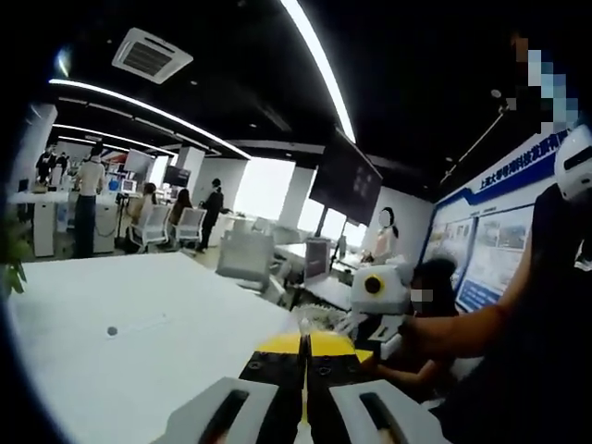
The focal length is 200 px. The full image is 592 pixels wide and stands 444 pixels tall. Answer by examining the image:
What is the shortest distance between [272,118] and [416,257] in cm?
414.4

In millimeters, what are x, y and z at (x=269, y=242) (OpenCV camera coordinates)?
(-321, 14, 1711)

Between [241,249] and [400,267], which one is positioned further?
[241,249]

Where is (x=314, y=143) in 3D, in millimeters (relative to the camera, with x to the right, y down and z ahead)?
(196, -2149, 3944)

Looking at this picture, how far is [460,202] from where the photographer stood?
2.409 metres

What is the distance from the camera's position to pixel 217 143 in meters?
4.916

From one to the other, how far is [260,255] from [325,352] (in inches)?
63.92

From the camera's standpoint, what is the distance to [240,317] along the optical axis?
0.685 metres

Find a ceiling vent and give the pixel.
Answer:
(153, 55)

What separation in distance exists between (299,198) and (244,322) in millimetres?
4566

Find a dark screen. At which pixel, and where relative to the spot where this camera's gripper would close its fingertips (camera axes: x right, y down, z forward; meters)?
(347, 180), offset (0.200, -0.340, 0.770)

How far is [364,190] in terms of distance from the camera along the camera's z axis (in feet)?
3.397

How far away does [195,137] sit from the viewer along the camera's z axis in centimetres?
438.2

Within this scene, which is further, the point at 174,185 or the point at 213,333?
the point at 174,185

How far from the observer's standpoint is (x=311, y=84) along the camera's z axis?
1998mm

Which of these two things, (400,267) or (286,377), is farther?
(400,267)

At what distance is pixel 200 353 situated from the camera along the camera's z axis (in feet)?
1.392

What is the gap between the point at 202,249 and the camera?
340.9 centimetres

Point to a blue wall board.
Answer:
(490,250)

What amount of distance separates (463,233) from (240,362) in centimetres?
285.7
